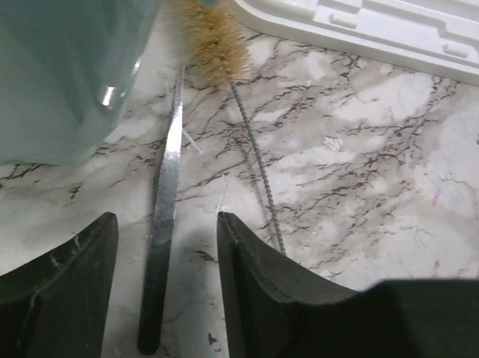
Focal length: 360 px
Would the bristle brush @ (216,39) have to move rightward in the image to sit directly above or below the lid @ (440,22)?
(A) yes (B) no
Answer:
A
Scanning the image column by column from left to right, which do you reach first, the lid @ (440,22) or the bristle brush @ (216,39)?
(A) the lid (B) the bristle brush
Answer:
B
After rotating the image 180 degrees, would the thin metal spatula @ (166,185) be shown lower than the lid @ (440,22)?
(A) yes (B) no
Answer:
B
